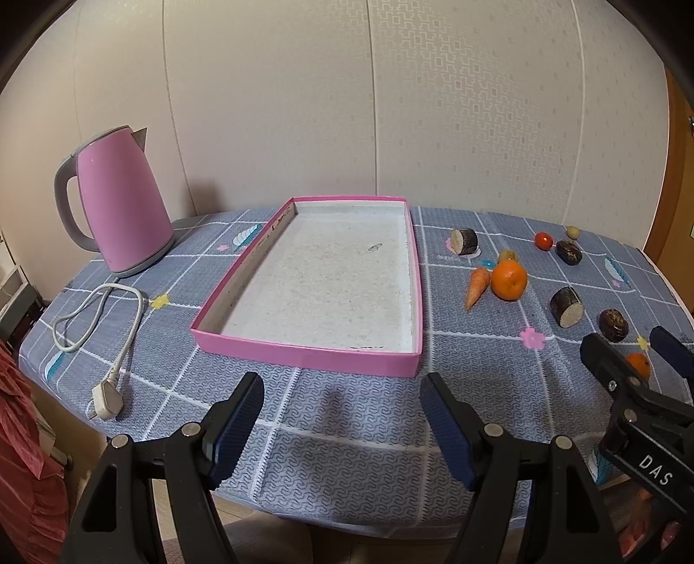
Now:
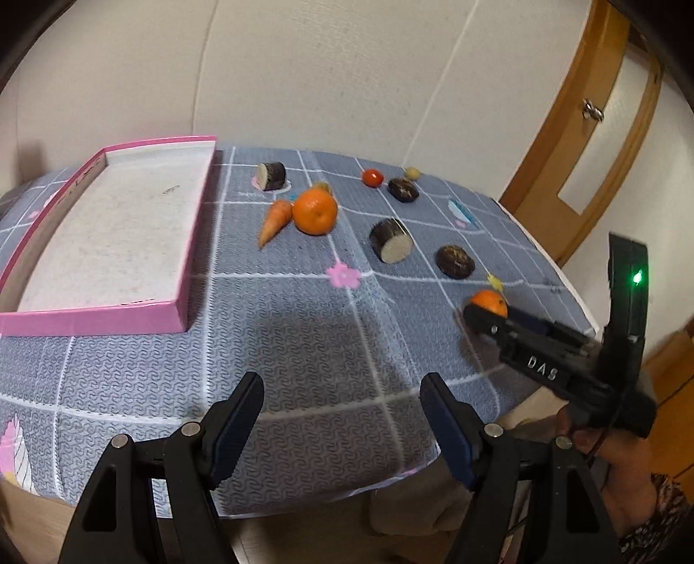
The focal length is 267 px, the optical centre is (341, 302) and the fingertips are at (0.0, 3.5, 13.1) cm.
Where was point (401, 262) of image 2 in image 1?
[573, 326]
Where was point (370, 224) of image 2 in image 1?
[548, 289]
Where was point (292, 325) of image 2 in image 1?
[496, 379]
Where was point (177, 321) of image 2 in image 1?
[414, 369]
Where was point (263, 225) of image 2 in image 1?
[468, 290]
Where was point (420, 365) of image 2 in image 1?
[583, 418]
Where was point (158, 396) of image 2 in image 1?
[387, 426]
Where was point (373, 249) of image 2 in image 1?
[553, 315]
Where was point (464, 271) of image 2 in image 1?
[620, 334]
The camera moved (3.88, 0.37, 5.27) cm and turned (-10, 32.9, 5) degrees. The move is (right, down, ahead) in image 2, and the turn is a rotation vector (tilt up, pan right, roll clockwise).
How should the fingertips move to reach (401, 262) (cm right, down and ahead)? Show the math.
In image 1: (573, 326)
Lens distortion: too large to triangulate
Depth ≈ 25.4 cm
Right of the camera ≈ 5.9 cm
Down from the camera ≈ -3.9 cm
From the fingertips = (right, down, depth) - fingertips = (5.9, -3.9, 25.4) - (0.0, 3.5, 13.1) = (5.9, -7.4, 12.3) cm
Between the fingers? no
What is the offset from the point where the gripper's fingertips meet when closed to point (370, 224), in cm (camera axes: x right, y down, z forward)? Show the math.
In image 1: (548, 289)
Lens distortion: noticeable, but triangulation still works here
With the camera's turn undone = (548, 289) rotated by (10, -32.9, -5) degrees = (363, 239)
Shift in y = 239 - 224 = 15 px
Pixels from centre = 239 - 302 = -63 px
Depth = (focal length × move down - pixels from centre × move ahead) / shift = (267 × 0.37 - (-63) × 5.27) / 15 = (98.79 - (-332.01)) / 15 = 430.8 / 15 = 28.7 cm
Right of the camera ≈ 3.2 cm
Down from the camera ≈ -8.7 cm
From the fingertips = (right, down, depth) - fingertips = (3.2, -8.7, 28.7) - (0.0, 3.5, 13.1) = (3.2, -12.2, 15.6) cm
Between the fingers? no
